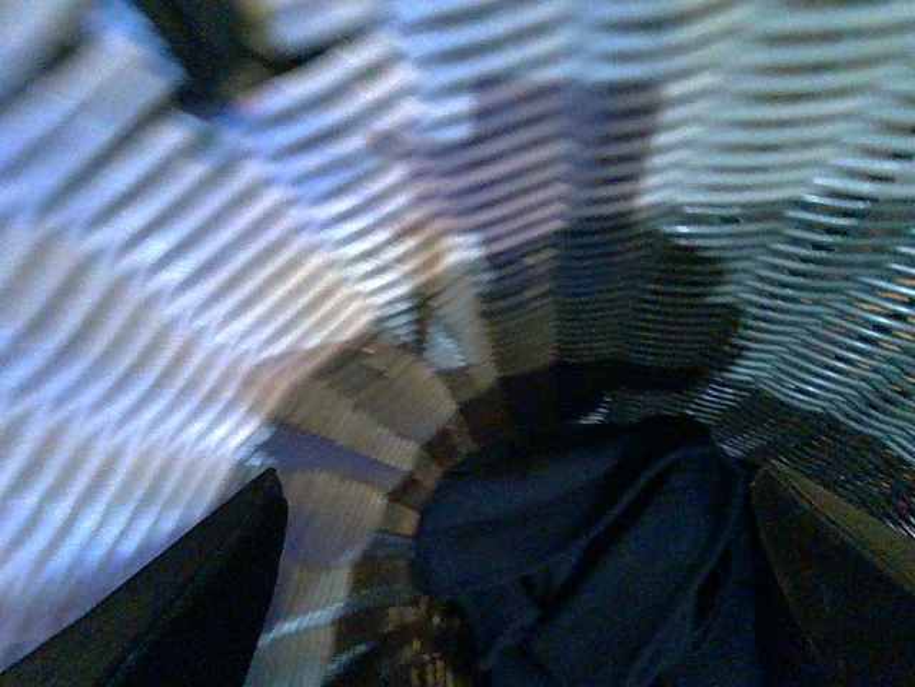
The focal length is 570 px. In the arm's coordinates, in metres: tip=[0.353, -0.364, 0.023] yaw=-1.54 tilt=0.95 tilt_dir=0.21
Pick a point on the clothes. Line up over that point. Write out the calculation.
Clothes: pixel (616, 557)
Where the gripper would land: (572, 554)
Gap right in the picture ≈ 0.023 m
Gap up in the picture ≈ -0.002 m
Picture right, in the arm's axes = (cos(yaw), sin(yaw)) = (cos(-1.54), sin(-1.54)) = (0.031, -1.000)
Picture up, in the arm's axes = (-sin(yaw), cos(yaw)) = (1.000, 0.031)
Move = gap right · picture right + gap up · picture up = 0.023 · (0.031, -1.000) + (-0.002) · (1.000, 0.031) = (-0.001, -0.023) m
Goal = tip + move = (0.353, -0.364) + (-0.001, -0.023) = (0.352, -0.387) m
Length of the move = √((-0.001)² + (-0.023)²) = 0.023 m
Lined up before moving (within 0.02 m)? 0.023 ≥ 0.02, so no
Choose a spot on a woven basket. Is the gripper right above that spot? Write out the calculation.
Woven basket: pixel (215, 256)
Where the gripper would land: (572, 554)
Gap right in the picture ≈ -0.069 m
Gap up in the picture ≈ 0.054 m
Picture right, in the arm's axes = (cos(yaw), sin(yaw)) = (cos(-1.54), sin(-1.54)) = (0.031, -1.000)
Picture up, in the arm's axes = (-sin(yaw), cos(yaw)) = (1.000, 0.031)
Move = gap right · picture right + gap up · picture up = -0.069 · (0.031, -1.000) + 0.054 · (1.000, 0.031) = (0.052, 0.071) m
Goal = tip + move = (0.353, -0.364) + (0.052, 0.071) = (0.405, -0.293) m
Length of the move = √(0.052² + 0.071²) = 0.088 m
Lined up (within 0.02 m)? 0.088 ≥ 0.02, so no
